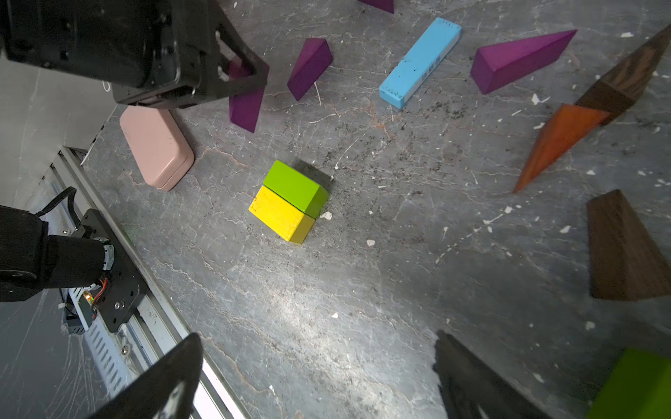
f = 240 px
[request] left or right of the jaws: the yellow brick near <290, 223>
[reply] left
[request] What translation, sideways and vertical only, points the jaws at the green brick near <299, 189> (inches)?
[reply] left: 1.0 inches and up: 0.1 inches
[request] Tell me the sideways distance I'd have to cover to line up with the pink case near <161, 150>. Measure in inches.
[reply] left: 8.7 inches
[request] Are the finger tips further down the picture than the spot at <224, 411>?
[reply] no
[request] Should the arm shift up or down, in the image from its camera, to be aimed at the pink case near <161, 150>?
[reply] up
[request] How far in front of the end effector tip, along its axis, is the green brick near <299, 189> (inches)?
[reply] ~5.9 inches
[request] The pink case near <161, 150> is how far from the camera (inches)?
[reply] ~12.5 inches
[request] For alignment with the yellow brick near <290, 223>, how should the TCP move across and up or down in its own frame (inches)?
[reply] left: 1.3 inches and down: 0.9 inches
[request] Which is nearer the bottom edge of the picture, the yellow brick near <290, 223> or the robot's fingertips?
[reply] the robot's fingertips
